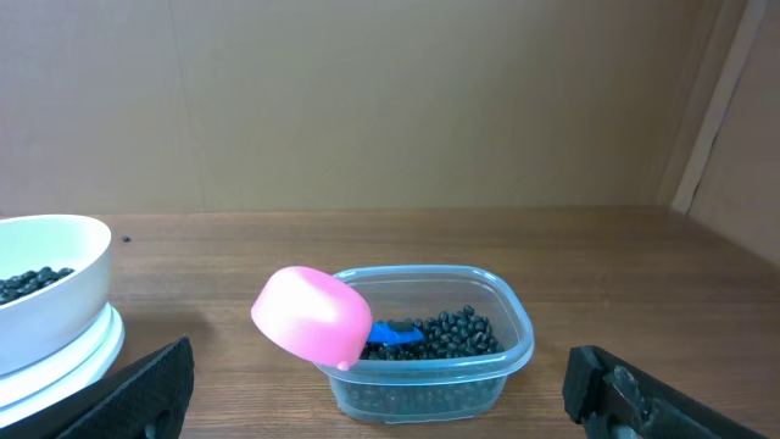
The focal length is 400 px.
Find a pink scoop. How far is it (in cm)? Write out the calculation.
Pixel: (310, 311)
Edge pixels: (262, 290), (364, 341)
Apparent span = √((364 - 262)² + (341 - 290)²) = 114 px
True span ≈ 6.7 cm
Depth = focal length × true span / apparent span = 400 × 6.7 / 114 = 23.5 cm
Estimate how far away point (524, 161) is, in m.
0.624
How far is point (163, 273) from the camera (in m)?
0.465
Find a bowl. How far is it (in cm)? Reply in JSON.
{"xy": [55, 242], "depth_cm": 36.8}
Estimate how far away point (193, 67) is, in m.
0.538
